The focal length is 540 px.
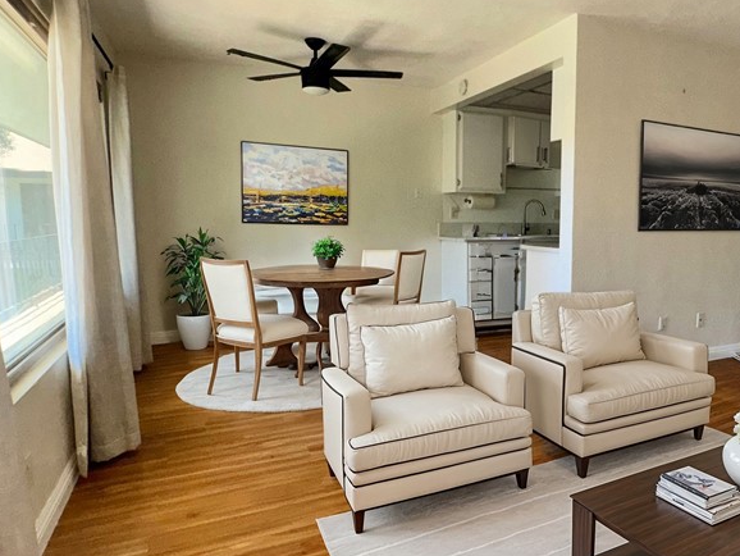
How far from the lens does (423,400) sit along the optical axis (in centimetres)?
242

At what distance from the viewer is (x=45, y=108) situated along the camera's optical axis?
3347mm

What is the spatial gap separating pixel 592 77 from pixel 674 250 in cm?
163

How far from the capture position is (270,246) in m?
5.93

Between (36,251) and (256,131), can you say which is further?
(256,131)

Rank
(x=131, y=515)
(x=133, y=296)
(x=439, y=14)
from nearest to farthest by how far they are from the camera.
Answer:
(x=131, y=515) → (x=439, y=14) → (x=133, y=296)

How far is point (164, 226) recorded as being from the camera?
5.67 metres

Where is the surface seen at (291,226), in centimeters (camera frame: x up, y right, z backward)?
(55, -77, -595)

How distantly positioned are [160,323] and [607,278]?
4.32 meters

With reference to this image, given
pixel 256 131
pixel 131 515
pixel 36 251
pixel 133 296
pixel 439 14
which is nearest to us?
pixel 131 515

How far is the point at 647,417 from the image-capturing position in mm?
2582

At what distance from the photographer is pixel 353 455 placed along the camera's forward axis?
2.12 meters

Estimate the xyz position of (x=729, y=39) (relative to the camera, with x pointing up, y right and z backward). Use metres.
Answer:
(1.97, 2.96, -3.97)

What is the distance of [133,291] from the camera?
15.7ft

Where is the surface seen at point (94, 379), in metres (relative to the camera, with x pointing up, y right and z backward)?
(-0.50, -1.32, -2.95)

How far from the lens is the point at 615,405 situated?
8.15 feet

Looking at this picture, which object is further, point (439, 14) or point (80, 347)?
point (439, 14)

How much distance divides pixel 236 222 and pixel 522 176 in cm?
349

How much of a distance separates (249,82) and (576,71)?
3.34m

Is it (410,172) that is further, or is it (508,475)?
(410,172)

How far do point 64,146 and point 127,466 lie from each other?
5.28 feet

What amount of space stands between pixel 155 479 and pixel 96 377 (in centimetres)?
59

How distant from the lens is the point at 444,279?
6.51 m
